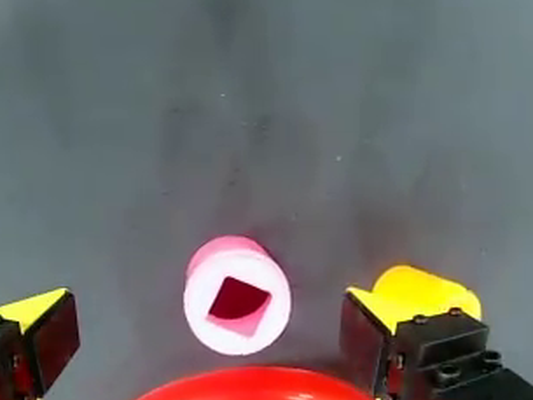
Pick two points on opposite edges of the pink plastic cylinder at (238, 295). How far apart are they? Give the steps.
Real size ~ 3.3 cm
Endpoints: (184, 295), (289, 295)
Size in the image = 289 - 184 = 105 px
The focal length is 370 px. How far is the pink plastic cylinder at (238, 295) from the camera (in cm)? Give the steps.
Depth = focal length * real size / size in the image = 370 * 3.3 / 105 = 11.6 cm
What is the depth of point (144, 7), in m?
0.18
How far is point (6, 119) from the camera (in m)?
0.17
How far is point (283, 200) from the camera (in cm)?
16.6
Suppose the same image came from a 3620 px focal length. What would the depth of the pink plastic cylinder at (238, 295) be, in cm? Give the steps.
Depth = focal length * real size / size in the image = 3620 * 3.3 / 105 = 113.8 cm
